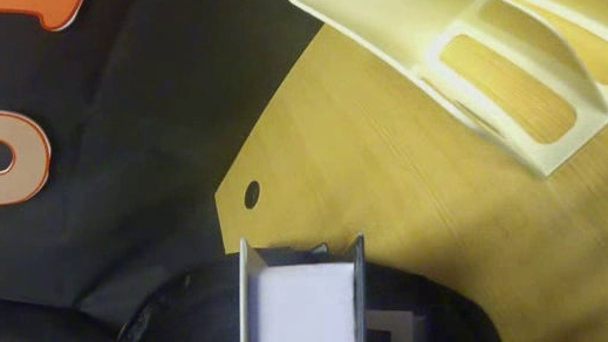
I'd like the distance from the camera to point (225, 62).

598 mm.

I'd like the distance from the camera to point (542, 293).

237 mm.

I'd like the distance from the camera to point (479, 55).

345 mm.

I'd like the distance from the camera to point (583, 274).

215 mm.

